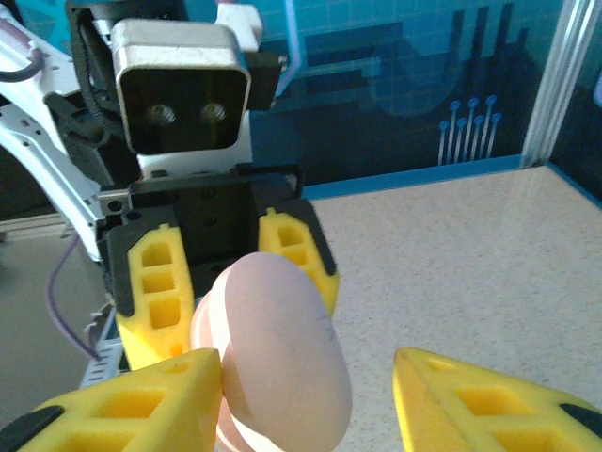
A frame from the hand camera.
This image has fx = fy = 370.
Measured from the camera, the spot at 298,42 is 64.9 cm away.
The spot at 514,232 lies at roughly 62.1 cm from the camera.
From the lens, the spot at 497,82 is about 72.2 cm away.
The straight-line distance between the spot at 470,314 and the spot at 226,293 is 49.5 cm.
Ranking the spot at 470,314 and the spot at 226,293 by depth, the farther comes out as the spot at 470,314.
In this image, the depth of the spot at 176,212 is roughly 16.4 cm.
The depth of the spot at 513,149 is 82.0 cm.
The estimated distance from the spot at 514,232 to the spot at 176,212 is 61.9 cm.
